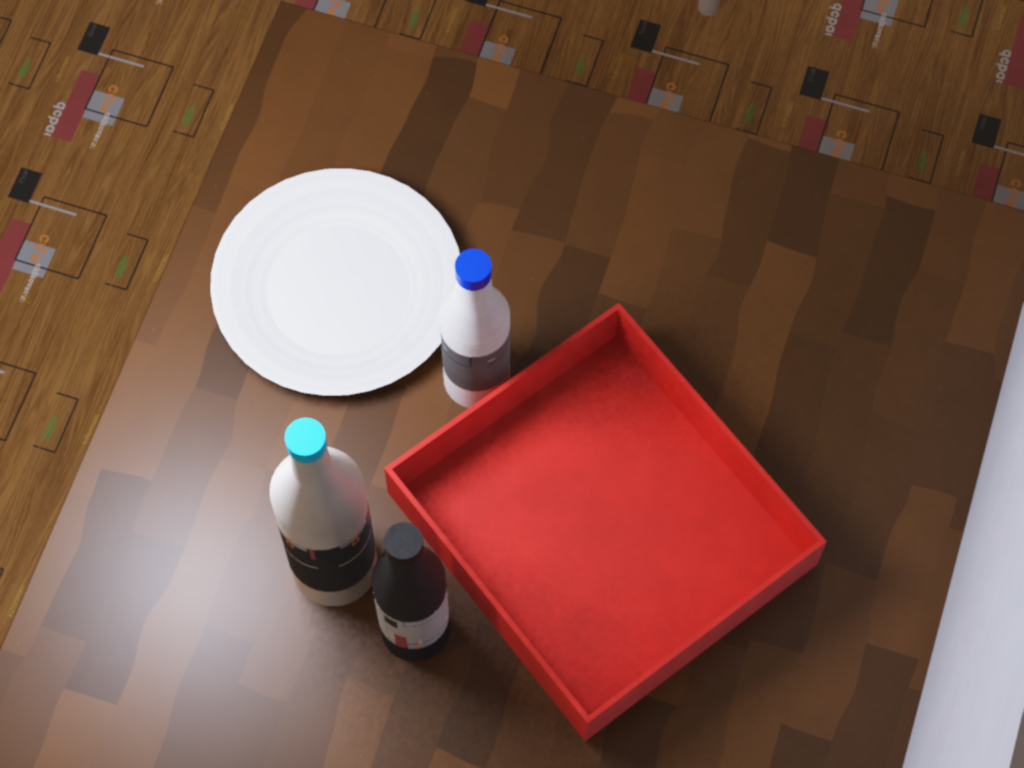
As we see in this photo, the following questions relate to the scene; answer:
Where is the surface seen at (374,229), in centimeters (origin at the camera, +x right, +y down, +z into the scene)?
(-12.8, -14.4, 204.6)

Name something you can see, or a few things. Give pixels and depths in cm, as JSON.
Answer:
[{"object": "plate", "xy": [334, 281], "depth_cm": 202.6}]

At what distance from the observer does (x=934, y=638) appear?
1896mm

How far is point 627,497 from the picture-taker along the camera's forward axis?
1.943 meters

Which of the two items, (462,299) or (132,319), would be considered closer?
(462,299)

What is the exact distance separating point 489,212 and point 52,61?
106.5 cm

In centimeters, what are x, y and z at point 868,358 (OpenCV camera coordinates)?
(32.5, -2.3, 200.0)

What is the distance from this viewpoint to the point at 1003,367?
1997 mm

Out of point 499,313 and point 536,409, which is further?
point 536,409

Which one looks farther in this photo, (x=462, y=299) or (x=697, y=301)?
(x=697, y=301)

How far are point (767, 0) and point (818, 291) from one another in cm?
101.5

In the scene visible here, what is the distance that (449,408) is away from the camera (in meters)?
1.980

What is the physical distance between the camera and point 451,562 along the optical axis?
6.198 feet

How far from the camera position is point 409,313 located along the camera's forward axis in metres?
2.011

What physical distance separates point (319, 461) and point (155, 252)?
119.5 cm

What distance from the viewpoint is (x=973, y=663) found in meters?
1.573

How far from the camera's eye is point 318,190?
80.64 inches

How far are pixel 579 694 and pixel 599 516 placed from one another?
162mm
